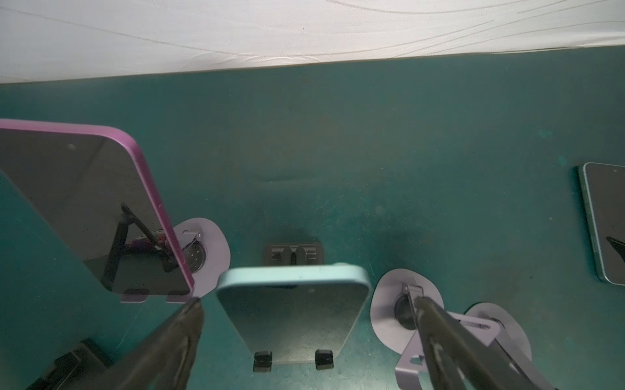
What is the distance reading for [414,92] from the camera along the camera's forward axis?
1.067 ft

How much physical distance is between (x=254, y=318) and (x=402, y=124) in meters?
0.294

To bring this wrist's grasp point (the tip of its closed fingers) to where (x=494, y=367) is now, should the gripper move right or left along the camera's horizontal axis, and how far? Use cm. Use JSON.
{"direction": "right", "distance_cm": 5.2}

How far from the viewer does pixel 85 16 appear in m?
0.246

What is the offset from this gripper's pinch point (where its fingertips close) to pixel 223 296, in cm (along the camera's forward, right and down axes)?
(0.3, -3.7, -0.6)

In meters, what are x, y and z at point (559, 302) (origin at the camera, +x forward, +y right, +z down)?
(0.260, 0.298, 0.128)

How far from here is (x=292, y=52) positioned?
1.053ft

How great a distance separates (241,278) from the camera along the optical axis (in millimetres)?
92

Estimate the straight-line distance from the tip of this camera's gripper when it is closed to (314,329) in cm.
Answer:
4.7

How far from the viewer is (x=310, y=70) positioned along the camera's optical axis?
0.327 meters

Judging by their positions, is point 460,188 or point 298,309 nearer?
point 298,309

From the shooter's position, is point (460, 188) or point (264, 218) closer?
point (264, 218)

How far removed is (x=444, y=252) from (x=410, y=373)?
13.3 centimetres

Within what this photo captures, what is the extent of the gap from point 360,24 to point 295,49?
9.3cm

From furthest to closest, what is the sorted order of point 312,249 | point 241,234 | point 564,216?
1. point 564,216
2. point 241,234
3. point 312,249

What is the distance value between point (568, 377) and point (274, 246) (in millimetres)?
351

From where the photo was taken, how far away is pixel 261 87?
31.6cm

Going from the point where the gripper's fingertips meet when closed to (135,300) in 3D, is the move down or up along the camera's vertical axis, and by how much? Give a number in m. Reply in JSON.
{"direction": "down", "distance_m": 0.040}

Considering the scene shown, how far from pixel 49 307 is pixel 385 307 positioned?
36.9cm

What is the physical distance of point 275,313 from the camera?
0.369 feet

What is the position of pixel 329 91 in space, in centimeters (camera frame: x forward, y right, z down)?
(31.9, 3.0, -13.0)

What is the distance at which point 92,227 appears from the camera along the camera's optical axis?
0.462 feet

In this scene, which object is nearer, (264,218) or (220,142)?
(264,218)

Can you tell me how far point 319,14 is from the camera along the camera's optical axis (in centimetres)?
27.4

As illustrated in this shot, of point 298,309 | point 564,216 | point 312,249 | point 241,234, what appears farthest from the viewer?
point 564,216

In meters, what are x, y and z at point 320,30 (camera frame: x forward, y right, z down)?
(0.294, 0.017, -0.197)

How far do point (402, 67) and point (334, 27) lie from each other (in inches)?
4.75
